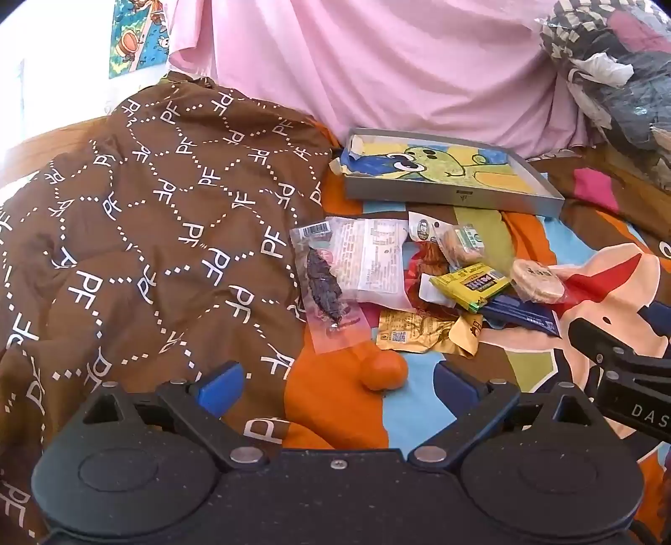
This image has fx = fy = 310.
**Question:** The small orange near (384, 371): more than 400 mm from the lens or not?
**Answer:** nope

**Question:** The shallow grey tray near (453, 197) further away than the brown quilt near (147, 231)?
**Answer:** yep

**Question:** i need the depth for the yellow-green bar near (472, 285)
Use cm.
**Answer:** roughly 30.1 cm

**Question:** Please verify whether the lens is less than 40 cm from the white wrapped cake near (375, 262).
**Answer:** yep

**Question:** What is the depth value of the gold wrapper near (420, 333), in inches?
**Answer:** roughly 11.1 in

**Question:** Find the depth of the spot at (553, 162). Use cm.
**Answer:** roughly 48.1 cm

